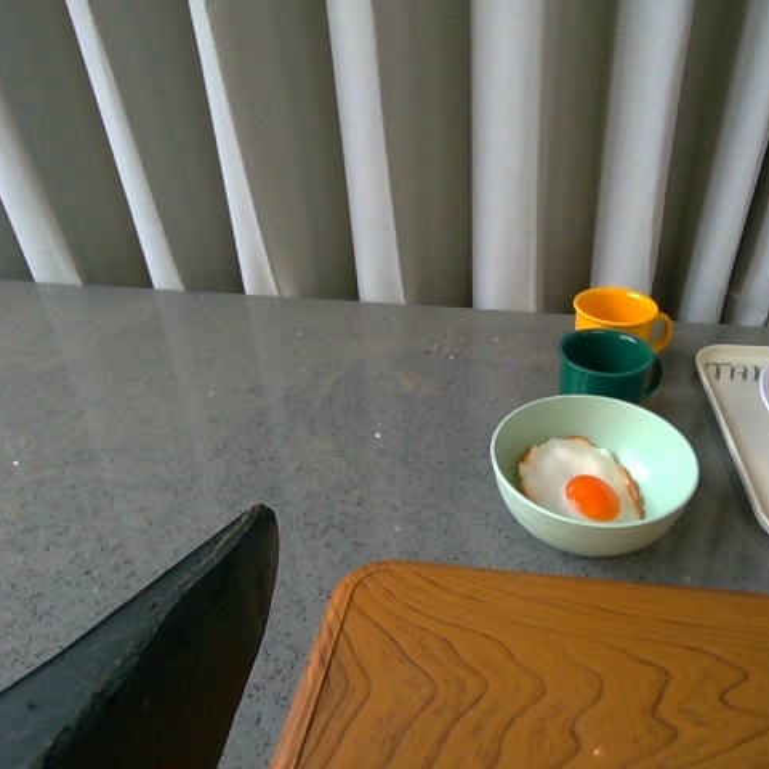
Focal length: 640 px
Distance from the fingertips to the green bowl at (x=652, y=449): 353 mm.
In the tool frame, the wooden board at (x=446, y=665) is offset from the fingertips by 21 mm left, 209 mm down and 132 mm forward.
